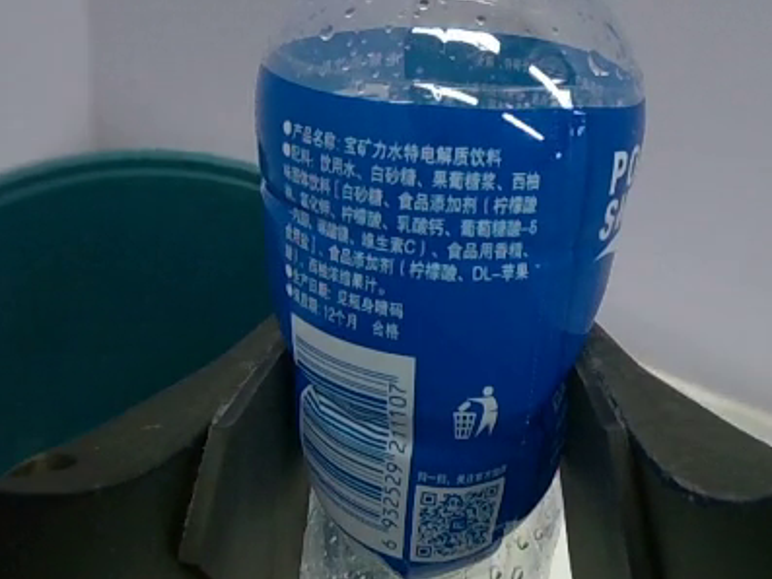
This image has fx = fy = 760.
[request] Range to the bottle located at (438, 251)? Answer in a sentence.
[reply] The distance between the camera and the bottle located at (438, 251) comes out to 10cm.
